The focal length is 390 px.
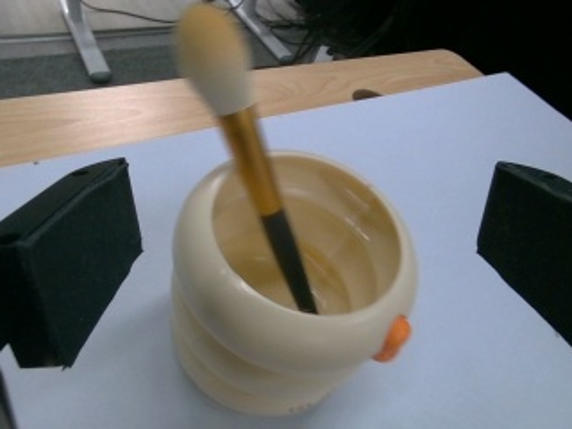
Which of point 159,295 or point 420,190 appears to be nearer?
point 159,295

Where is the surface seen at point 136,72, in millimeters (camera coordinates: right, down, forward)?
(-551, -525, 1430)

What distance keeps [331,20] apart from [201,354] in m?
1.954

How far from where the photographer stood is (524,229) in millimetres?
80

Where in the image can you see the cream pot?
[294,302]

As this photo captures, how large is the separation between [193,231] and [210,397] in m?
0.102

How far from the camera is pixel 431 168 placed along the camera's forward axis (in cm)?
37.0

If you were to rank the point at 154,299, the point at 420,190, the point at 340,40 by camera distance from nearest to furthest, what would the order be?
the point at 154,299 < the point at 420,190 < the point at 340,40

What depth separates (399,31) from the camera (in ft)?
4.872

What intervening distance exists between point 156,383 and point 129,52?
5.165ft

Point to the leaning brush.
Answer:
(254, 161)

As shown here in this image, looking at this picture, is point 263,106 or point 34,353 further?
point 263,106

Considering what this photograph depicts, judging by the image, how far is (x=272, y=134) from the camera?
343mm

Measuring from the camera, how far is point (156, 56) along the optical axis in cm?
152.6

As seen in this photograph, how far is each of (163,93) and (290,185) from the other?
0.806ft

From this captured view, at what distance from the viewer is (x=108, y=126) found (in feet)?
1.087

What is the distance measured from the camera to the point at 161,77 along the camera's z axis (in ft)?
4.733

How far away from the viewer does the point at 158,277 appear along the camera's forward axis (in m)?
0.230

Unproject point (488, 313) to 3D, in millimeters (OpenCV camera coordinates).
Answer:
(145, 71, 276)
